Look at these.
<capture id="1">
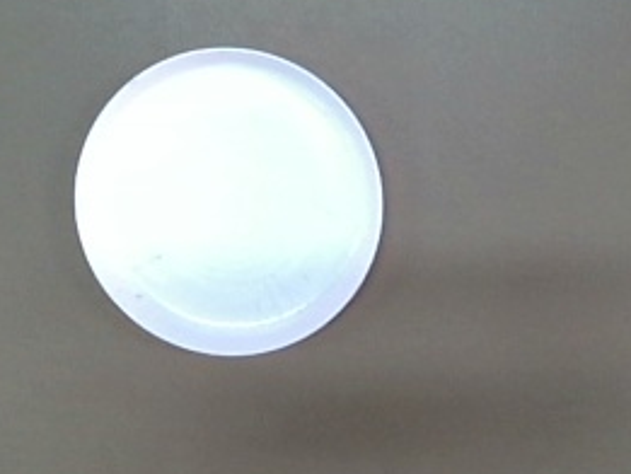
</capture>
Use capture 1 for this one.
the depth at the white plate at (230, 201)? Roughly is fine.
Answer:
From the lens, the white plate at (230, 201) is about 57 cm away.
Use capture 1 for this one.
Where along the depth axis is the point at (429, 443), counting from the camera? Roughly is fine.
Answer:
Along the camera's viewing axis, the point at (429, 443) is 59 cm out.
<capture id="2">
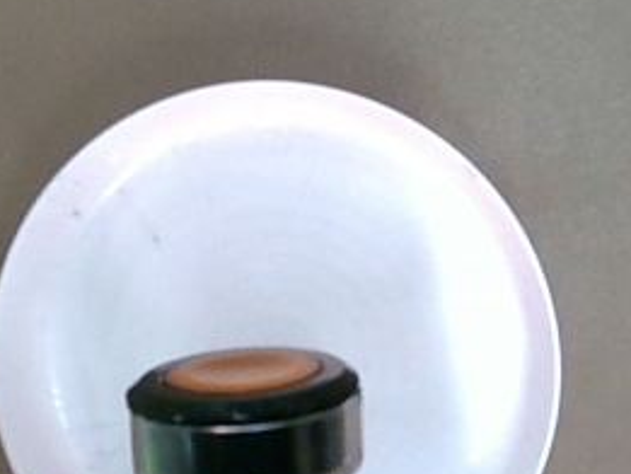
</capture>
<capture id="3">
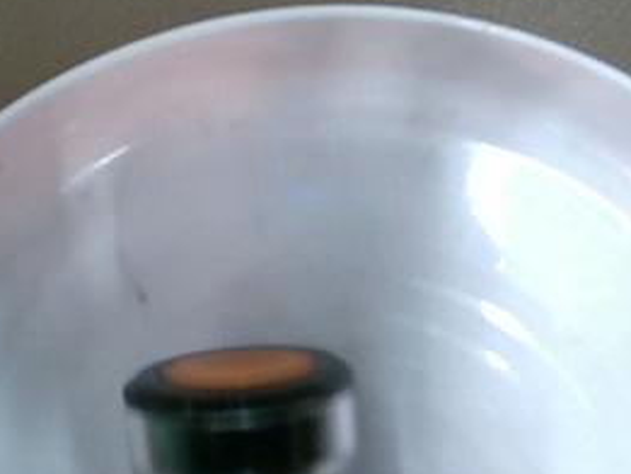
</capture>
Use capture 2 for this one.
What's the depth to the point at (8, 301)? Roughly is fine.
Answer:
Seen from the camera, the point at (8, 301) lies at a depth of 31 cm.
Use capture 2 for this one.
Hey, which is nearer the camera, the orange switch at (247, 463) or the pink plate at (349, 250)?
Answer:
Comparing the orange switch at (247, 463) with the pink plate at (349, 250), the nearer to the camera is the orange switch.
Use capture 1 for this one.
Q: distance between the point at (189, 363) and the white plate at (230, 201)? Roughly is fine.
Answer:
The point at (189, 363) and the white plate at (230, 201) are 11 cm apart.
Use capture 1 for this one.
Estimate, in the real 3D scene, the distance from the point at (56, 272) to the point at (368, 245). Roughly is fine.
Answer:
Measured in 3D, the distance from the point at (56, 272) to the point at (368, 245) is 20 cm.
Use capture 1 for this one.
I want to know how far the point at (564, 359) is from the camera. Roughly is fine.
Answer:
In camera coordinates, the point at (564, 359) has a depth of 58 cm.
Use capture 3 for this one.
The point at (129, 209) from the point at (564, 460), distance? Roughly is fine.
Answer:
The point at (129, 209) and the point at (564, 460) are 8 cm apart.
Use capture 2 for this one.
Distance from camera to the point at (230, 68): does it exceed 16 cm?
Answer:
yes
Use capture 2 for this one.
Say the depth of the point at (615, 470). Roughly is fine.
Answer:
The distance between the lens and the point at (615, 470) is 31 cm.
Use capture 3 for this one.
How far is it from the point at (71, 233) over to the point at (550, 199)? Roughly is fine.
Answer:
The distance from the point at (71, 233) to the point at (550, 199) is 8 cm.
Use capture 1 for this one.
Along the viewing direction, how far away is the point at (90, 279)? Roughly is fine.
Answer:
The distance between the camera and the point at (90, 279) comes out to 59 cm.
